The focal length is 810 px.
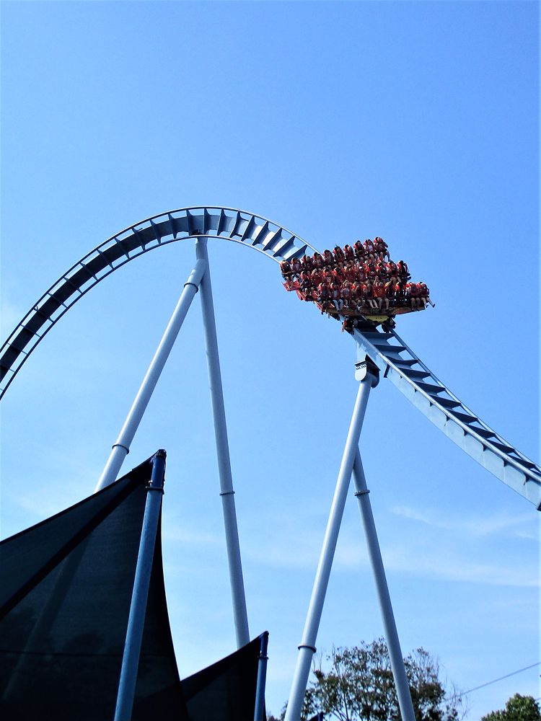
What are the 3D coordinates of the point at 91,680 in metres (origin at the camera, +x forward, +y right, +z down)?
(7.21, -1.60, 2.86)

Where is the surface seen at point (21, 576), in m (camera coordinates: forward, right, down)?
(7.22, -2.23, 1.93)

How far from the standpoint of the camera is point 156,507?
6336mm

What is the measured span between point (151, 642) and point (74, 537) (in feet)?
4.32

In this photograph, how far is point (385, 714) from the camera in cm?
2542

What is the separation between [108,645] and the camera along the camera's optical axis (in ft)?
23.7

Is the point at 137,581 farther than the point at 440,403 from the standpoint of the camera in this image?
No

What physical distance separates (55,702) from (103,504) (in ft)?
5.84

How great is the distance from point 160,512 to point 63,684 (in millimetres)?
2021

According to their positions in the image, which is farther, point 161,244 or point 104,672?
point 161,244

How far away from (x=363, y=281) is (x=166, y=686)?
6902 millimetres

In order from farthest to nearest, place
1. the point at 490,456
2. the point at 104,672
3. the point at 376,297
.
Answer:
the point at 376,297 > the point at 490,456 > the point at 104,672

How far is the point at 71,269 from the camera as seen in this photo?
15648 millimetres

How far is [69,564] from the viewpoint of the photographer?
23.9 feet

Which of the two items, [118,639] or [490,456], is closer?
[118,639]

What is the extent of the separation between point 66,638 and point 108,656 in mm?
413

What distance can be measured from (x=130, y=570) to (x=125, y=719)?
1.73m

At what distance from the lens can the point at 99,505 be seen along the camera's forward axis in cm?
726

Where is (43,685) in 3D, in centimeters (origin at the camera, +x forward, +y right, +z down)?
(716, -201, 288)

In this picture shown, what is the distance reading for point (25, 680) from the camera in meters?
7.15

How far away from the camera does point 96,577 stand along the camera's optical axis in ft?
23.8

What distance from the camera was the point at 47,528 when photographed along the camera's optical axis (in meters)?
7.17

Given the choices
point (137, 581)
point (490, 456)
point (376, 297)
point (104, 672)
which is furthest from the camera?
point (376, 297)
